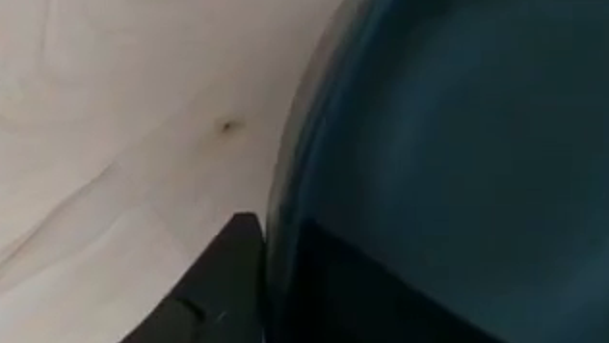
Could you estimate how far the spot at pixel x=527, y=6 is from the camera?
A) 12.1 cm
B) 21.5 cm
A)
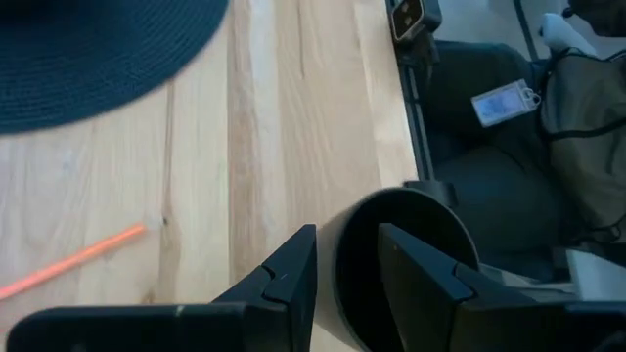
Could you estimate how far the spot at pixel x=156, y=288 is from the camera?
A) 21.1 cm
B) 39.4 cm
A)
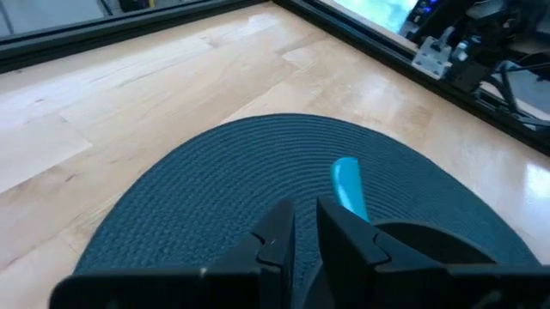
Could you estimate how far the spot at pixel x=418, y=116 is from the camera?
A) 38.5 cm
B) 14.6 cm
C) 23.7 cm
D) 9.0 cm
A)
